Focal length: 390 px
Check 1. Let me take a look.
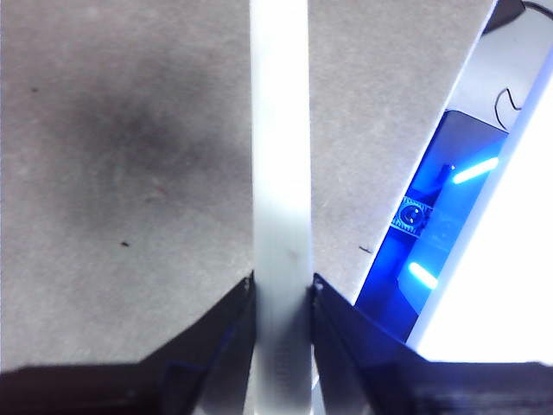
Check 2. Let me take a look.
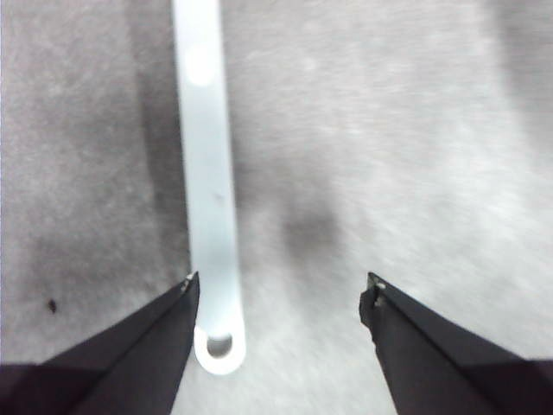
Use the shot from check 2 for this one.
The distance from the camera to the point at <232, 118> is 18.2 cm.
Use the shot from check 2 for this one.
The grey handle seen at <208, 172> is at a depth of 16.8 cm.
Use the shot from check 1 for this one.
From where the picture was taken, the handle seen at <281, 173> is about 11.7 cm away.
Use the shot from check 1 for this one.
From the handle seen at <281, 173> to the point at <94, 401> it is 7.8 cm.
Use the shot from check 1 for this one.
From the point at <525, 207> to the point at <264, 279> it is 20.6 cm.
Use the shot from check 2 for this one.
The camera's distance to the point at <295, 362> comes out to 17.0 cm.
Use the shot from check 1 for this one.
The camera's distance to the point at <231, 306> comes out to 10.5 cm.
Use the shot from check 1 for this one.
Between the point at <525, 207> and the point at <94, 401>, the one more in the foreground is the point at <94, 401>.
